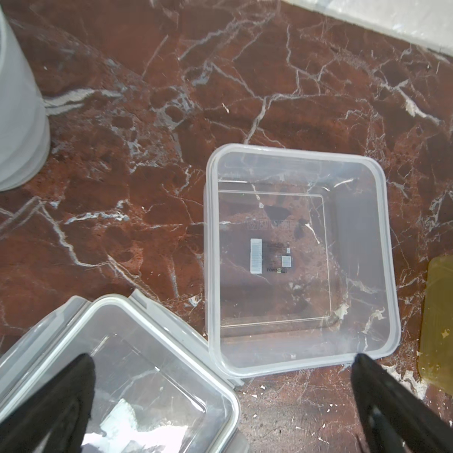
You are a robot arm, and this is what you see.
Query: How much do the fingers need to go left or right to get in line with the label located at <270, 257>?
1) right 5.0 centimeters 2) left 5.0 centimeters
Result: 1)
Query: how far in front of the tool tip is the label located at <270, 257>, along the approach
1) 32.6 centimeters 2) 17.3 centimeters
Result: 2)
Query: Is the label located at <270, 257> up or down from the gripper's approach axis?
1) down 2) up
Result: 1)
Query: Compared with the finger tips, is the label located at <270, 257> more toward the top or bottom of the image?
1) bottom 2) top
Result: 2)
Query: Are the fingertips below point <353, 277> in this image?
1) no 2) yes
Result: 2)
